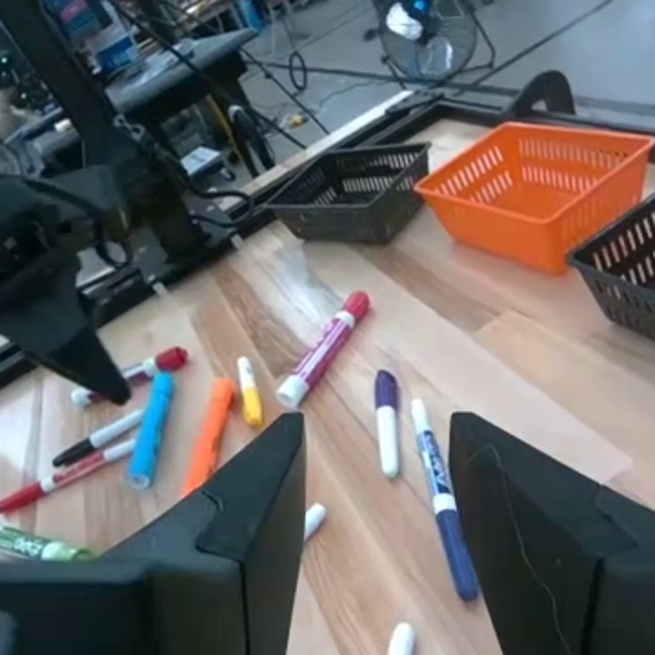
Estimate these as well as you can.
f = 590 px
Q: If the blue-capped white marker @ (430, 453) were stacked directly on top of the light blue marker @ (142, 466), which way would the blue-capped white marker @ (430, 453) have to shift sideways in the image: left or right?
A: Left.
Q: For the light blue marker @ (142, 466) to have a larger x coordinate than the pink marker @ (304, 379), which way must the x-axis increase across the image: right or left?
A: Left.
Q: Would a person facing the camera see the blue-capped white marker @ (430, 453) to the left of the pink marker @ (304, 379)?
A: Yes.
